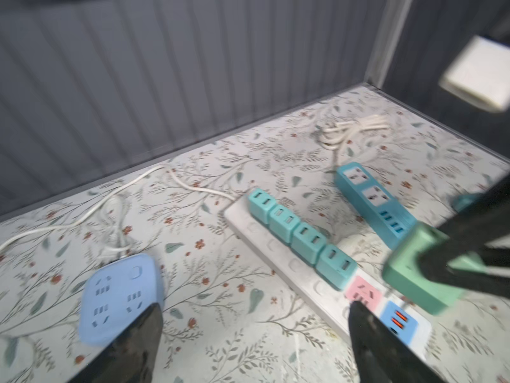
Prompt: Which side of the blue square socket block at (391,221) do I put my fingers on to slide it closer to the gripper, left or right, in the camera view?
Response: right

Prompt: Looking through the camera, which side of the teal socket block at (309,242) does the blue square socket block at (391,221) not sit on, left or right?
Response: left

